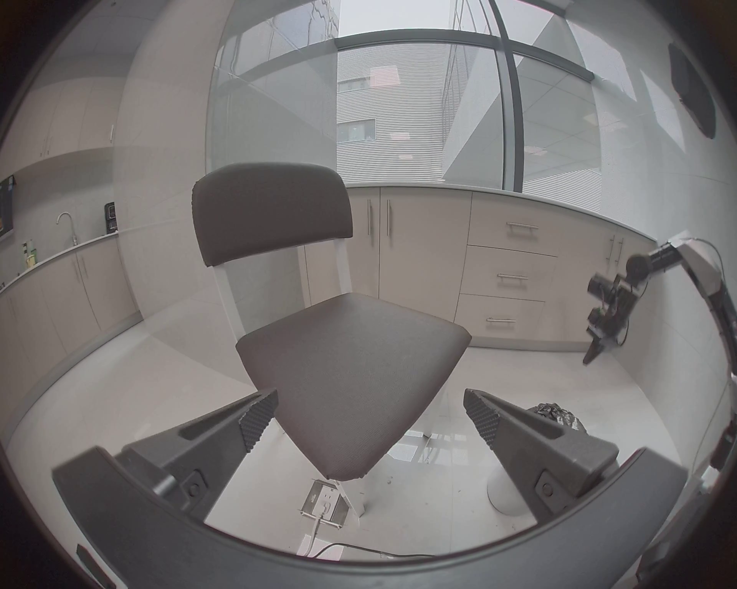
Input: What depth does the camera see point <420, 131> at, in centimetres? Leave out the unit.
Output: 103.9
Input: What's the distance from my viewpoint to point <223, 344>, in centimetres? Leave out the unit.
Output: 70.9
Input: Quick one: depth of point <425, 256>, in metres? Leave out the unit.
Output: 0.836
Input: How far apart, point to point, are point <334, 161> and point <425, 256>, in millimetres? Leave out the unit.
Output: 967
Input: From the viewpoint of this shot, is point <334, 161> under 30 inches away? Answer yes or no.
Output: no
